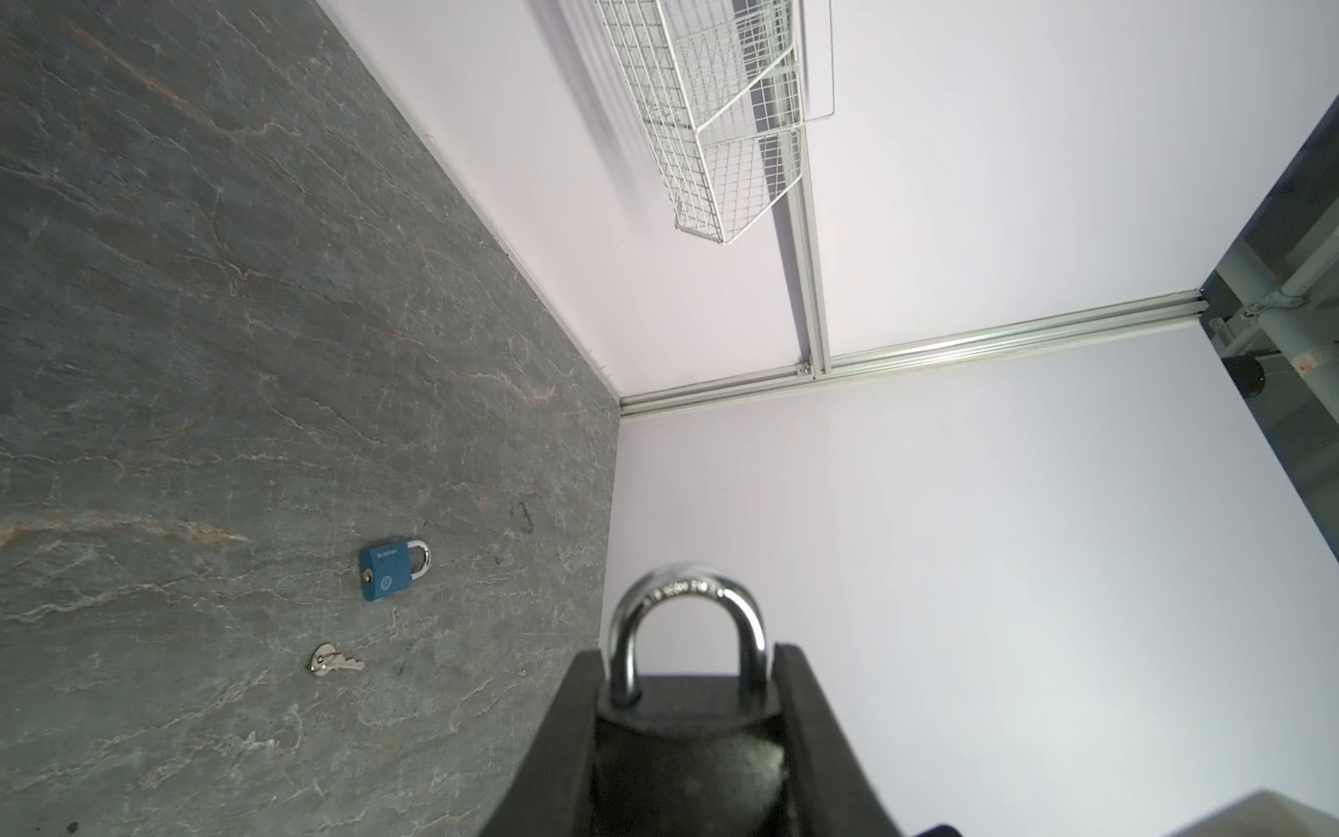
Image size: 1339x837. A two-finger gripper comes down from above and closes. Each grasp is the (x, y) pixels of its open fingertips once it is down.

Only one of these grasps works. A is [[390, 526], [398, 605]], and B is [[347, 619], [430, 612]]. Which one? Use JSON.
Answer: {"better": "A", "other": "misses"}

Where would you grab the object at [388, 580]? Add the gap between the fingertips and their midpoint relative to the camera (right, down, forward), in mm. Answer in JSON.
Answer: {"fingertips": [[392, 529], [400, 601]], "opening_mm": 58, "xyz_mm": [-241, 121, 400]}

